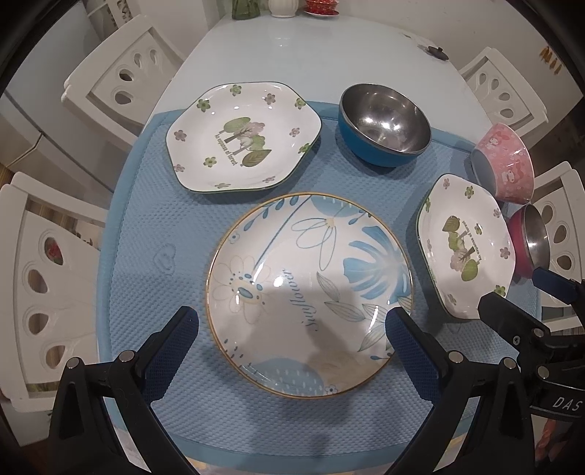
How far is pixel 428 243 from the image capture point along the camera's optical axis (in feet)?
0.75

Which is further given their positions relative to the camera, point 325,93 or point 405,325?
point 325,93

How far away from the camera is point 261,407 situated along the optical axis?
19.1 cm

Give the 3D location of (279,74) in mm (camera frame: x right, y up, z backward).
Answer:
(-18, 297, -312)

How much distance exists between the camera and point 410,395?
192 millimetres

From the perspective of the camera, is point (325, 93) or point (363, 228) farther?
point (325, 93)

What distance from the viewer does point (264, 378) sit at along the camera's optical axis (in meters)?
0.18

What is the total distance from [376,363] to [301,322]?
8.9 cm

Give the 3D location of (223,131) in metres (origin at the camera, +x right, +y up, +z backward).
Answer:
(-0.090, 0.151, -0.266)

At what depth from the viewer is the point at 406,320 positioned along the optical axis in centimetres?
9.1

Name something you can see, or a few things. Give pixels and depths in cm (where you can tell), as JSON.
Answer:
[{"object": "blue steel bowl", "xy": [384, 124], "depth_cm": 25.6}, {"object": "red steel bowl", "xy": [529, 239]}, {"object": "hexagonal forest plate", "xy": [467, 244], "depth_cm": 23.4}, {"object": "blue mat", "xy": [153, 219], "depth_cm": 24.1}, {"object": "pink cartoon bowl", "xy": [503, 162]}, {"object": "round blue-flowered plate", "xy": [311, 292], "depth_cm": 22.0}]

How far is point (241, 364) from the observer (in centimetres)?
18.2

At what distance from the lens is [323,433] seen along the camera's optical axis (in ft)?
0.60

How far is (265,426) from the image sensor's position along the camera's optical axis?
0.18 metres

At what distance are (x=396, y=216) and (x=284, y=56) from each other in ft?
1.24

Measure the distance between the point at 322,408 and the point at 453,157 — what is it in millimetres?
404

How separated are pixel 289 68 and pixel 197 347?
1.498 feet

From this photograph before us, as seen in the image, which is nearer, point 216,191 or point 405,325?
point 405,325
